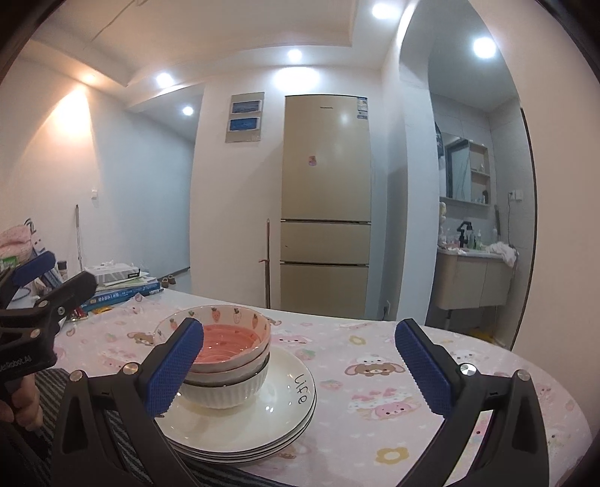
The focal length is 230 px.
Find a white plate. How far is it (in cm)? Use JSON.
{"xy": [284, 399], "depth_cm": 22.7}
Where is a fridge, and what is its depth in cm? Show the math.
Position in the image: (326, 185)
Opposite edges: (282, 205), (370, 207)
Apparent span = sqrt((370 - 282)**2 + (207 - 205)**2) = 88 px
Real span ~ 50.5 cm
Depth = focal length * real span / apparent span = 230 * 50.5 / 88 = 132.0 cm
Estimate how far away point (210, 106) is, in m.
1.74
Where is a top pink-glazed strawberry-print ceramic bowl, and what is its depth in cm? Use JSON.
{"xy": [236, 332], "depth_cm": 25.8}
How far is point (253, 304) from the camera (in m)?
1.88
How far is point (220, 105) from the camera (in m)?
1.74
